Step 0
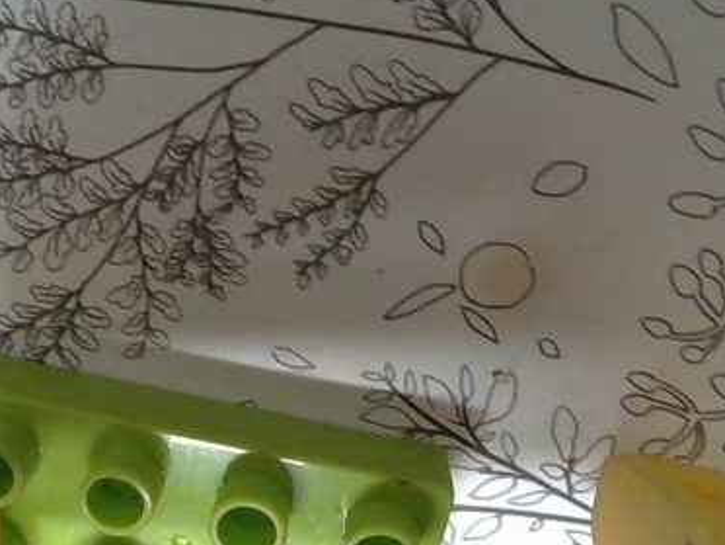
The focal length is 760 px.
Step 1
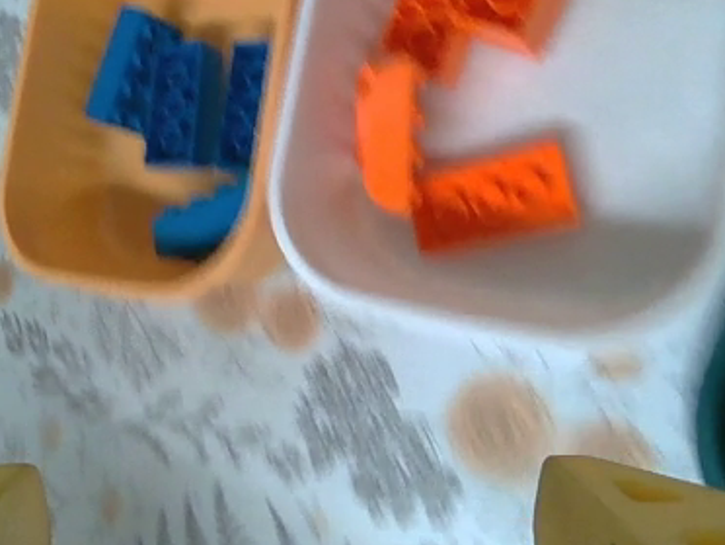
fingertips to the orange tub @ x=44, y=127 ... 34.2 centimetres.
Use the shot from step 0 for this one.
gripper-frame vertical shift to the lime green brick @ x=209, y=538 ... 1.0 centimetres down.
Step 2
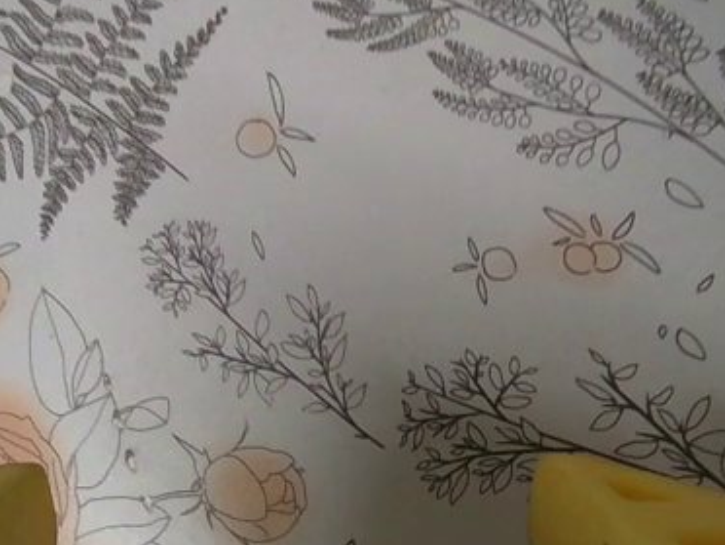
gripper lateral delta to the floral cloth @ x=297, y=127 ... 0.2 centimetres to the right.
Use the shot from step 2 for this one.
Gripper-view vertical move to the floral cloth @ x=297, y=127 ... Up.
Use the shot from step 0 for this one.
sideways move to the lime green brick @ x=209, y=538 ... 1.1 centimetres to the left.
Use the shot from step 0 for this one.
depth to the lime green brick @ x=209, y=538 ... 9.9 centimetres.
